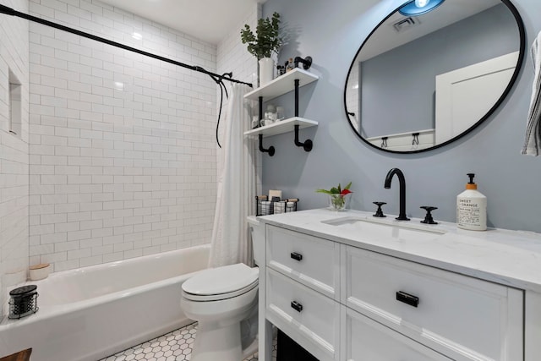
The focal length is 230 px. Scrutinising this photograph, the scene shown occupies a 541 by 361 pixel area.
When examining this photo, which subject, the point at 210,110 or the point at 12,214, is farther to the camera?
the point at 210,110

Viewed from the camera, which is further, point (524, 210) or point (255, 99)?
point (255, 99)

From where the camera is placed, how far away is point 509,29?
901mm

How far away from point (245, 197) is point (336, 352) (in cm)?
139

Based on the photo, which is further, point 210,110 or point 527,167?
point 210,110

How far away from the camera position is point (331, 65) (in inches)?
60.6

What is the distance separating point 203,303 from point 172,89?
7.14 feet

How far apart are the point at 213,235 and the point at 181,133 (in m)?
1.25

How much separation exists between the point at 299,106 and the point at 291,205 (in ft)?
2.51

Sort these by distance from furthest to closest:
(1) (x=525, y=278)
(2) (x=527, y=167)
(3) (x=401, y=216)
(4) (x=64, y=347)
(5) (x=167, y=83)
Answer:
1. (5) (x=167, y=83)
2. (4) (x=64, y=347)
3. (3) (x=401, y=216)
4. (2) (x=527, y=167)
5. (1) (x=525, y=278)

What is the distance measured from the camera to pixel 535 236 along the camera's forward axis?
0.80 m

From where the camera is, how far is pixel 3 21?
4.54 ft

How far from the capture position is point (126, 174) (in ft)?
7.42

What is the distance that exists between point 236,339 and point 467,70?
188 centimetres

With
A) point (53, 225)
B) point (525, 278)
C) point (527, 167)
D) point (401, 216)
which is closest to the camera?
point (525, 278)

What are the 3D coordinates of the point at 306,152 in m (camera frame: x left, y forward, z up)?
(-0.27, 1.73, 0.21)

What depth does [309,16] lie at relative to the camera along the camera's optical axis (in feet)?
5.59

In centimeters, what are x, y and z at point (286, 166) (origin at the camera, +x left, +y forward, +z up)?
(-14, 192, 11)

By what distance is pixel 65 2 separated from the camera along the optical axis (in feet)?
6.53

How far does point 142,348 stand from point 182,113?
2.15 meters

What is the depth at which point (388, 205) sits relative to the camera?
1.24 metres

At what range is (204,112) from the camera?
2.72 metres

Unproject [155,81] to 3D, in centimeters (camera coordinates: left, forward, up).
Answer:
(120, 241, 103)
